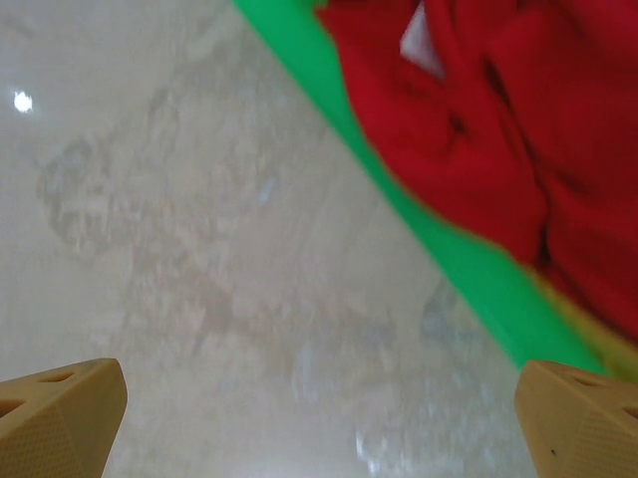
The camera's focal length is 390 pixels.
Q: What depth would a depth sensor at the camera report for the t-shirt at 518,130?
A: 4.5 inches
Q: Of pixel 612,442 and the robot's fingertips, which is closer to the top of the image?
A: the robot's fingertips
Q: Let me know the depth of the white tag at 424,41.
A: 5.4 inches
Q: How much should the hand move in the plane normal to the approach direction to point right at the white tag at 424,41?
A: 1.4 inches right; 2.8 inches up
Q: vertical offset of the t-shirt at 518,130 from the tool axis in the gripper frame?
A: 1.9 inches up
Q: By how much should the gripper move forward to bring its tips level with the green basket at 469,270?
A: 1.1 inches
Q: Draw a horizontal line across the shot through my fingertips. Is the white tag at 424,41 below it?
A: no
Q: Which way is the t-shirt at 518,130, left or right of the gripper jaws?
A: right
